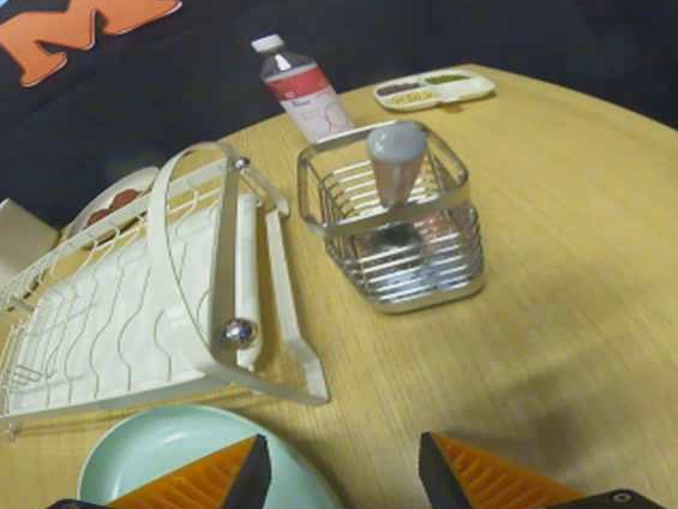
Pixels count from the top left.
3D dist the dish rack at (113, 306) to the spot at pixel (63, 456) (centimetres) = 19
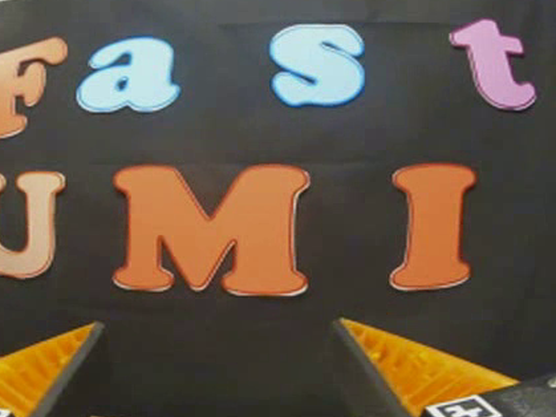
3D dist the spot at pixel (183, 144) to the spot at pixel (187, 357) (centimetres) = 45
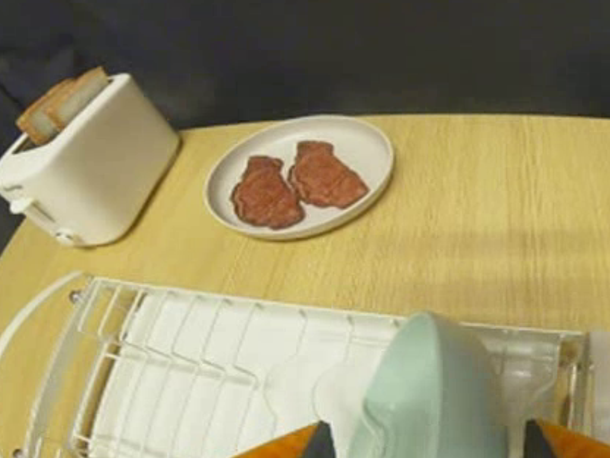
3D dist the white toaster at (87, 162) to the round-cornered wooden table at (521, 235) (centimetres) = 43
